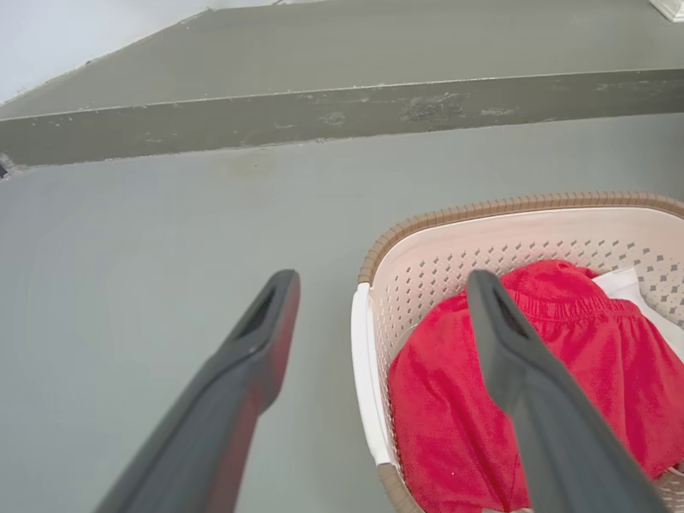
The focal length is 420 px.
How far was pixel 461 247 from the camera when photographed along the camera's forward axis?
1.123ft

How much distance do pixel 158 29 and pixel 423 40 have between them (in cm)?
39.2

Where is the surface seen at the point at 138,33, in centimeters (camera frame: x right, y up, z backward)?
(-29.5, 32.4, -61.6)

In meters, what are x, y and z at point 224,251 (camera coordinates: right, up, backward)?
(-0.133, 0.006, -0.488)

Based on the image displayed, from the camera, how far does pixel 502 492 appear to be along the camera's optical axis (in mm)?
286

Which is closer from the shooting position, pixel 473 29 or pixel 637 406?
pixel 637 406

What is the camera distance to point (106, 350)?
428mm

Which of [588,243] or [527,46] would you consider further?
[527,46]

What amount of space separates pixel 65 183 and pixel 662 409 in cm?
68.4

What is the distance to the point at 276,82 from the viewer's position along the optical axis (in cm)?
53.6

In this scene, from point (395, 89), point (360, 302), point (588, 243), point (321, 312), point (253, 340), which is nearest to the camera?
point (253, 340)

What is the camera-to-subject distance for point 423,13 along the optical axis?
0.622 meters

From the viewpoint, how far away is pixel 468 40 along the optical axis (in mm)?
572

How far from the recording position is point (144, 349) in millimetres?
427

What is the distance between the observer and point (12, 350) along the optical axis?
0.435 meters

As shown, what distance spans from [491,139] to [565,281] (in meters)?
0.287

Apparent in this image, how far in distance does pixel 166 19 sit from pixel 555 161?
594mm

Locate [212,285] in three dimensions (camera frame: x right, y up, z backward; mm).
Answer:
(-141, -31, -464)

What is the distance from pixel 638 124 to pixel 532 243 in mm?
373

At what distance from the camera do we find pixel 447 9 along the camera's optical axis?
0.627 metres

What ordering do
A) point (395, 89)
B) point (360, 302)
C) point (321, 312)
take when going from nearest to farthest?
point (360, 302)
point (321, 312)
point (395, 89)

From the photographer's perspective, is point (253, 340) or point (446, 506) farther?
point (446, 506)

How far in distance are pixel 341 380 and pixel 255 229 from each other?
8.22 inches
